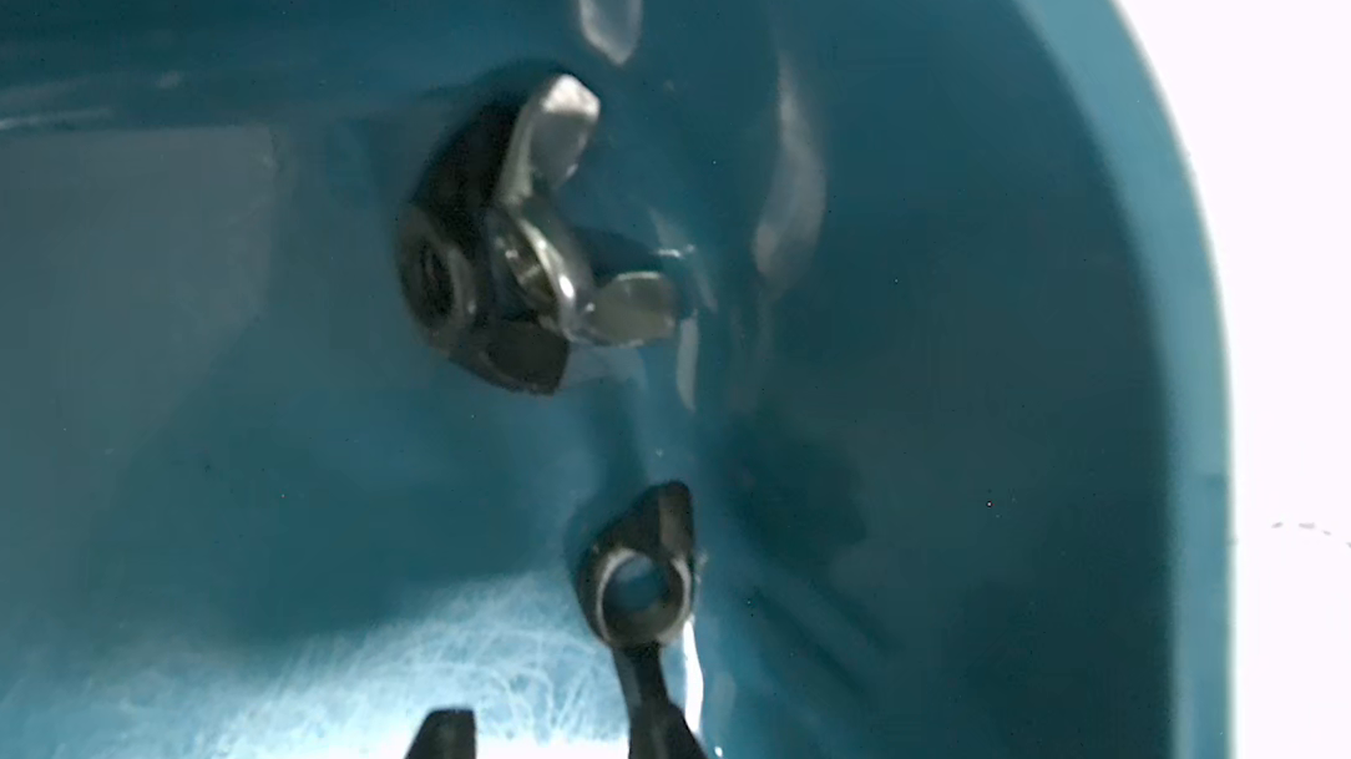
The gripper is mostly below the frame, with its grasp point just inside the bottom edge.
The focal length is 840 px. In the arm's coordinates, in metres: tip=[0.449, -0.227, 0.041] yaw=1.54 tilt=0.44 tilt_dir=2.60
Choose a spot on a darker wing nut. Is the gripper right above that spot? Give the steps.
Darker wing nut: at (638, 586)
Going straight down, the gripper lands at: (517, 653)
Gap right in the image ≈ 0.017 m
Gap up in the image ≈ 0.009 m
Image right, in the arm's axes = (cos(yaw), sin(yaw)) = (cos(1.54), sin(1.54)) = (0.031, 1.000)
Image up, in the arm's axes = (-sin(yaw), cos(yaw)) = (-1.000, 0.031)
Move = gap right × image right + gap up × image up = 0.017 × (0.031, 1.000) + 0.009 × (-1.000, 0.031) = (-0.008, 0.017) m
Target = tip + move = (0.449, -0.227) + (-0.008, 0.017) = (0.441, -0.210) m
Length of the move = √((-0.008)² + 0.017²) = 0.019 m
Lined up (within 0.02 m)? 0.019 < 0.02, so yes
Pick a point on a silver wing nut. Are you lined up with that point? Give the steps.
Silver wing nut: at (572, 286)
Going straight down, the gripper lands at: (517, 653)
Gap right in the image ≈ 0.004 m
Gap up in the image ≈ 0.050 m
Image right, in the arm's axes = (cos(yaw), sin(yaw)) = (cos(1.54), sin(1.54)) = (0.031, 1.000)
Image up, in the arm's axes = (-sin(yaw), cos(yaw)) = (-1.000, 0.031)
Move = gap right × image right + gap up × image up = 0.004 × (0.031, 1.000) + 0.050 × (-1.000, 0.031) = (-0.050, 0.006) m
Target = tip + move = (0.449, -0.227) + (-0.050, 0.006) = (0.399, -0.221) m
Length of the move = √((-0.050)² + 0.006²) = 0.050 m
Lined up (within 0.02 m)? 0.050 ≥ 0.02, so no
